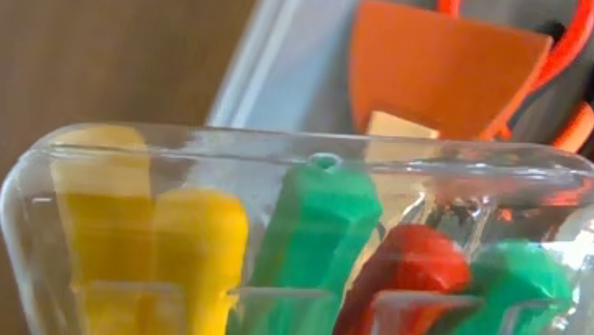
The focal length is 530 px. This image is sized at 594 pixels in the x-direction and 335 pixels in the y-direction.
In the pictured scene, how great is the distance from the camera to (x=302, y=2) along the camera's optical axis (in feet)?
0.968

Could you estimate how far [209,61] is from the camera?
1.028 ft

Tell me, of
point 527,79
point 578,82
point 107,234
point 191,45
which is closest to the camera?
point 107,234

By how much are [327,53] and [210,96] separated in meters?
0.074

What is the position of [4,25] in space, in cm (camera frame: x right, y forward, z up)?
(-19.2, 34.7, 9.3)

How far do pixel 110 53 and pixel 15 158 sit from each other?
101 millimetres

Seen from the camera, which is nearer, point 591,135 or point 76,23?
point 591,135

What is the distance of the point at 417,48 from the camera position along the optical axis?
0.260 meters

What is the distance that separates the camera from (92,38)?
33.1 cm

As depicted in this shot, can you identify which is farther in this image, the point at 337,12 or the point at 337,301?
the point at 337,12

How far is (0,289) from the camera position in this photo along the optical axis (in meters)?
0.371

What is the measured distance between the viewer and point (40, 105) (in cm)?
34.6

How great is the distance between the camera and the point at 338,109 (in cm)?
29.5

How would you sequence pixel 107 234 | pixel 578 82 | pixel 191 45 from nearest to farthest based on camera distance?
pixel 107 234, pixel 578 82, pixel 191 45

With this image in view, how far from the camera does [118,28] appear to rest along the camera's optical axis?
326 mm

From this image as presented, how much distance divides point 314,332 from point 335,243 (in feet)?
0.039

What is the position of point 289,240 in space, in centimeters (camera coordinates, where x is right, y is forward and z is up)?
(-0.1, 6.1, -0.8)

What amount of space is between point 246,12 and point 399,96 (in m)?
0.104

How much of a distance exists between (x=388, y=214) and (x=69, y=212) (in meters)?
0.037

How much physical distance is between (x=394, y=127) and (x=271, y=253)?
0.207 m

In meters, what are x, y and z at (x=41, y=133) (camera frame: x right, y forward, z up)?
(-0.168, 0.348, 0.022)

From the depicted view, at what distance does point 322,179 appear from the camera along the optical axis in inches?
2.49

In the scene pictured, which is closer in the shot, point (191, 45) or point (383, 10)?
point (383, 10)
